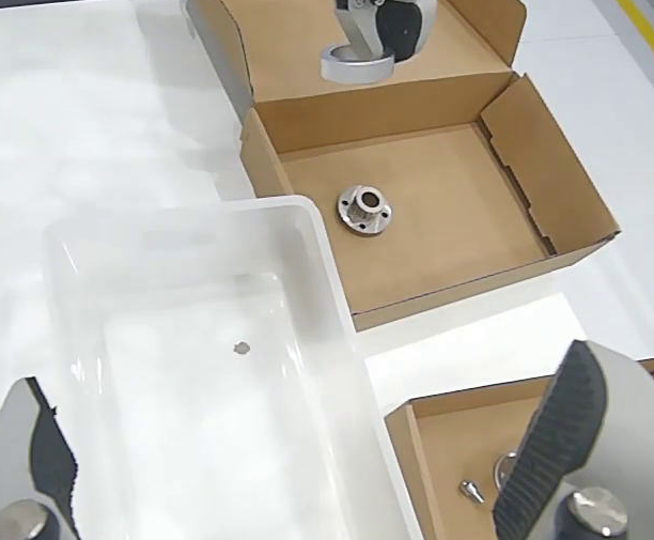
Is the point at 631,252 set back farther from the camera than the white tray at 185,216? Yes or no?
Yes.
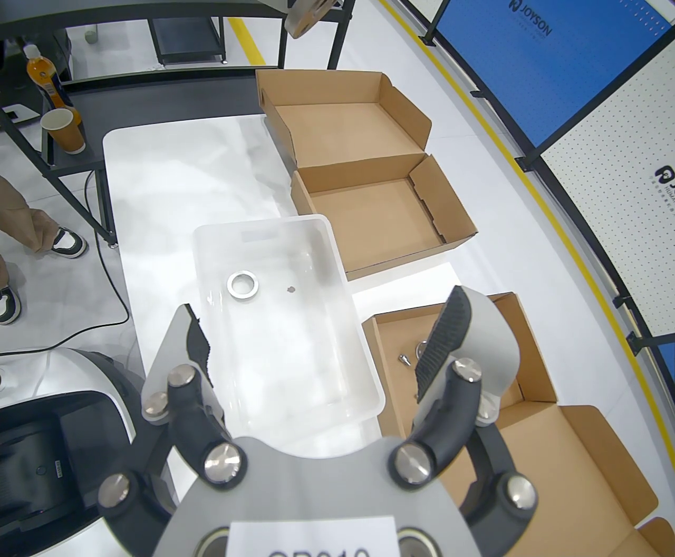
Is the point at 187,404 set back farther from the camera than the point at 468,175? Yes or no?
No.
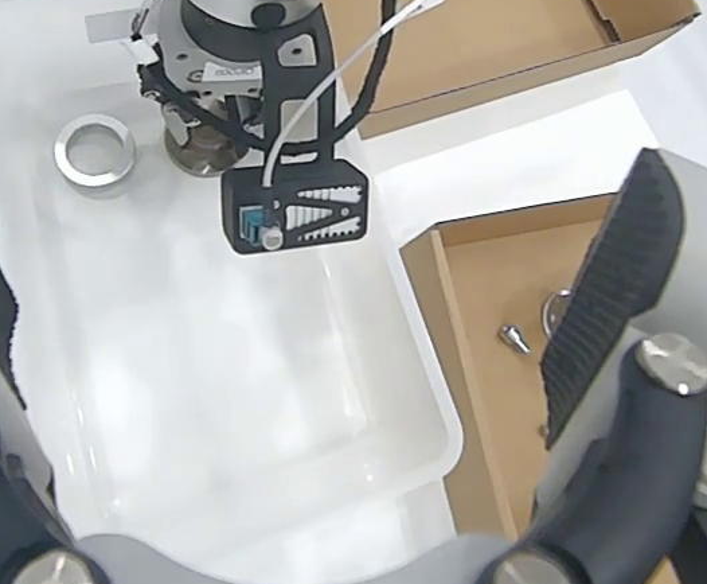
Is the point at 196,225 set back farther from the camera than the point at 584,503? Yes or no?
Yes.
